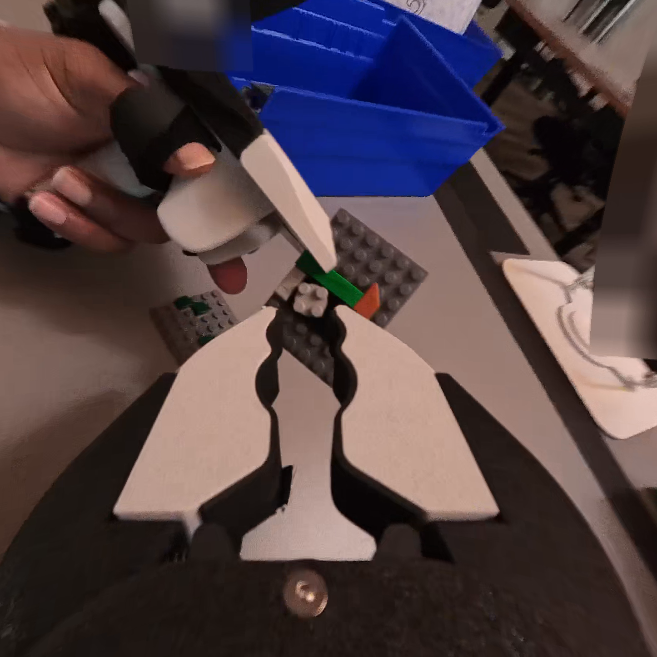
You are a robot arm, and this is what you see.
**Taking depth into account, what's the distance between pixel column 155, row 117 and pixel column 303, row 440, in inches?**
7.2 in

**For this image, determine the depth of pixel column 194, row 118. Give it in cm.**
13.6 cm

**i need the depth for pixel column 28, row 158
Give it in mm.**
158 mm

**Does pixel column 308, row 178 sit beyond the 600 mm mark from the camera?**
no

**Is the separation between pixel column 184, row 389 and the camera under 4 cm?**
no

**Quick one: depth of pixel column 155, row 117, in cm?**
12.7 cm

